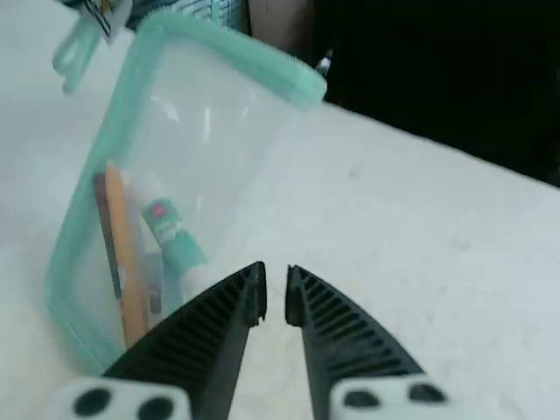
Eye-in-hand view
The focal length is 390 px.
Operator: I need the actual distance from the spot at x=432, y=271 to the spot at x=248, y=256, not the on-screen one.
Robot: 15.1 cm
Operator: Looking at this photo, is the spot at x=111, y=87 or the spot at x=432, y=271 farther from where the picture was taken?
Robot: The spot at x=111, y=87
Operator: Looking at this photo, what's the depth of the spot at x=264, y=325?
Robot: 28.1 cm
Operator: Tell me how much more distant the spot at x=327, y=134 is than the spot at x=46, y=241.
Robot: 12.1 cm
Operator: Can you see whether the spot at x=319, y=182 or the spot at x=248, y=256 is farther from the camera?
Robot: The spot at x=319, y=182
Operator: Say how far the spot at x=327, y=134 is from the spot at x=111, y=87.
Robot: 26.0 cm
